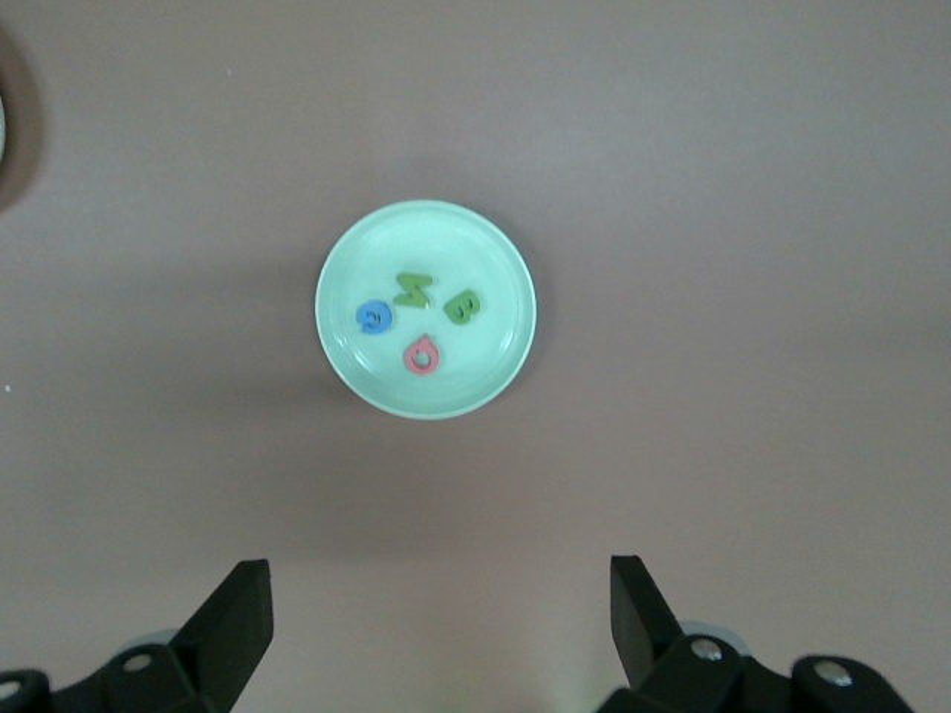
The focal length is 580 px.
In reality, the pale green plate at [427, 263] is 0.199 metres wide.
